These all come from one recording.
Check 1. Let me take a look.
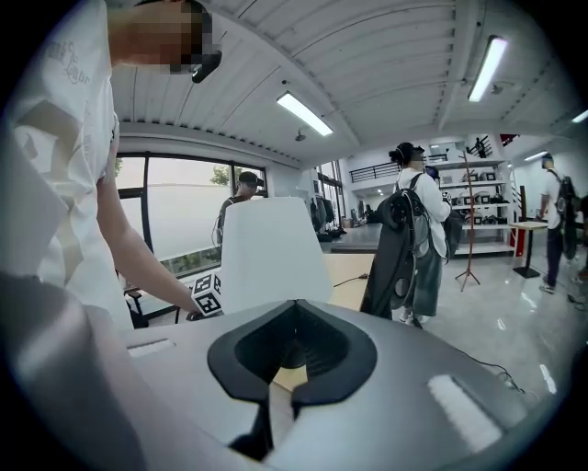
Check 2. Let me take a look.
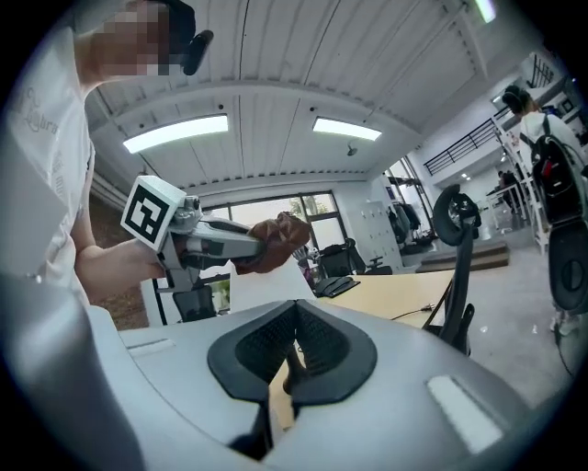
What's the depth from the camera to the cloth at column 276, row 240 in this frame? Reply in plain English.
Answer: I'd say 20cm.
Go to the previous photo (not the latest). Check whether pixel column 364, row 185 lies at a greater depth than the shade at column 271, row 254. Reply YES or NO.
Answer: YES.
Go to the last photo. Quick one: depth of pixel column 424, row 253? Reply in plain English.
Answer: About 256cm.
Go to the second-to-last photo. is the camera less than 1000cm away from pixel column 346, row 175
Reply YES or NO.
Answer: YES.
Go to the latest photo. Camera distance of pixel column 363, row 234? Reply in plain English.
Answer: Looks like 281cm.
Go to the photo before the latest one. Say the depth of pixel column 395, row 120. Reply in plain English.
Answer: That's 202cm.
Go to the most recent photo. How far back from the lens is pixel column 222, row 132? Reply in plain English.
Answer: Roughly 155cm from the viewpoint.
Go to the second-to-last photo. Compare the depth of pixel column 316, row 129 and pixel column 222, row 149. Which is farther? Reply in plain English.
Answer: Pixel column 222, row 149 is more distant.
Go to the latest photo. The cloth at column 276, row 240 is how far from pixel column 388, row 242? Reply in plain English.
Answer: Roughly 336cm.
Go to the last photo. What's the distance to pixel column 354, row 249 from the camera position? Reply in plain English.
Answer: Roughly 236cm.
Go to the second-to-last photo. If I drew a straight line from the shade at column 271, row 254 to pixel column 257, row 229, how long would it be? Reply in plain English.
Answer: The distance is about 4cm.
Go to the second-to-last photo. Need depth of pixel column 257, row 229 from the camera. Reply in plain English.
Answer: 18cm.
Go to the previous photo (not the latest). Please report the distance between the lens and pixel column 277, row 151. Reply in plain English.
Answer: I'd say 331cm.
